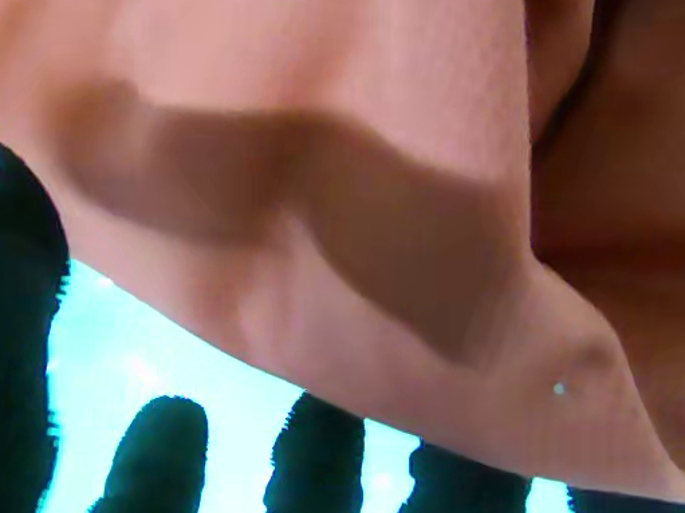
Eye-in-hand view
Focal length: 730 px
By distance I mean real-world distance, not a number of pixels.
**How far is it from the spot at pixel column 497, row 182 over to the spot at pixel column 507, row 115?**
0.8 centimetres

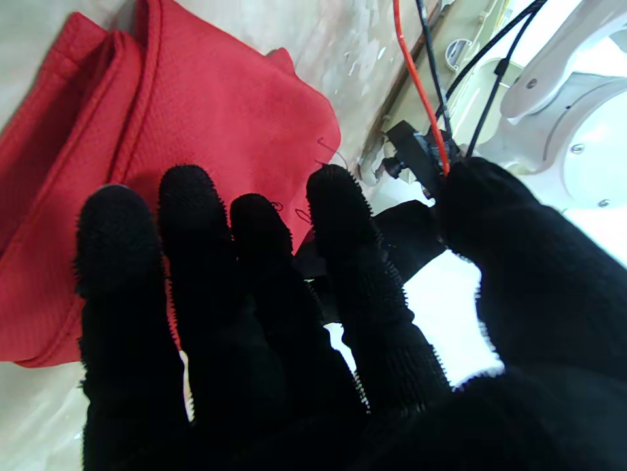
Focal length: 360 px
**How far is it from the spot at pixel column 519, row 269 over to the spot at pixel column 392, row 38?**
42.4 centimetres

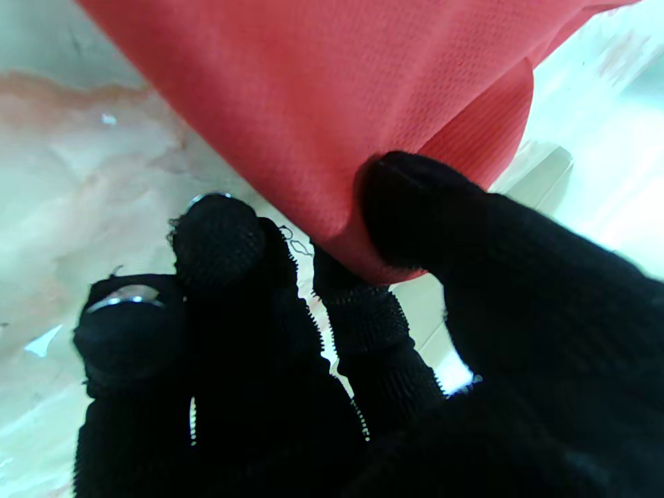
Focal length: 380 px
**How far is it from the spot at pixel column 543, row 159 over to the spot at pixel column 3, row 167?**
57.9 centimetres

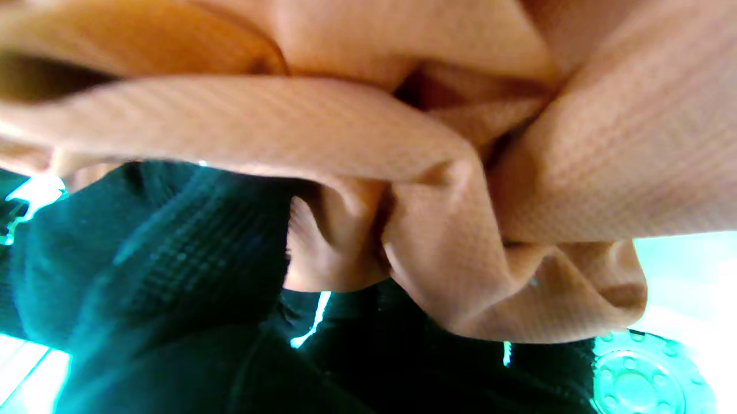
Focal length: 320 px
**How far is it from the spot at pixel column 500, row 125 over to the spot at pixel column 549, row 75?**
1.2 centimetres

